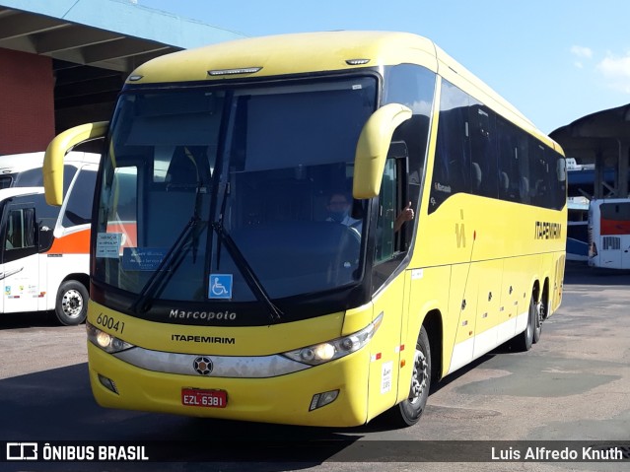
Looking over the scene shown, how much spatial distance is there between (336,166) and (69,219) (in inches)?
457

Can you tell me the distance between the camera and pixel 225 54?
7113mm

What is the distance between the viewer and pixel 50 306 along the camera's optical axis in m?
16.6

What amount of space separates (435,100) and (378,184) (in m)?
2.49

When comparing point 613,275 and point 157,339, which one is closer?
point 157,339

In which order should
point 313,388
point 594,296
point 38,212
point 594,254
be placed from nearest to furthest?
point 313,388
point 38,212
point 594,296
point 594,254

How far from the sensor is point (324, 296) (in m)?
6.11

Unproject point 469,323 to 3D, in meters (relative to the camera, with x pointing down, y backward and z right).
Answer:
(0.93, -9.20, 1.65)

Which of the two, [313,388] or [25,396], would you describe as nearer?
[313,388]

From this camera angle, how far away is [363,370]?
241 inches

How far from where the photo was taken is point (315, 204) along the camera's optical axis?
20.8 feet

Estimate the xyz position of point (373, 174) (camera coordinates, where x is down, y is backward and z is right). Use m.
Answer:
(-0.41, -5.75, 0.39)

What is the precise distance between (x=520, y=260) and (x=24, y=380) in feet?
21.4

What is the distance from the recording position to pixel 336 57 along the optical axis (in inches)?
264

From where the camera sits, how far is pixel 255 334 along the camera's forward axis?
6113 millimetres

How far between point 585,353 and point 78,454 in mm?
8049

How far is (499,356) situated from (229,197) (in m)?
7.03

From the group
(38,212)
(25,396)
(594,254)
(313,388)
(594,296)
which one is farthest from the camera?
(594,254)

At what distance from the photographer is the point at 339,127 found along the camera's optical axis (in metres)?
6.48

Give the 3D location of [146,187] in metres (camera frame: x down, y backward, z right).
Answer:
(-0.38, -6.78, -1.32)

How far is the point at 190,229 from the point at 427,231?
89.4 inches

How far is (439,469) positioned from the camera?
6254 mm

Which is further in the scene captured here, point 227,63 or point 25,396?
point 25,396
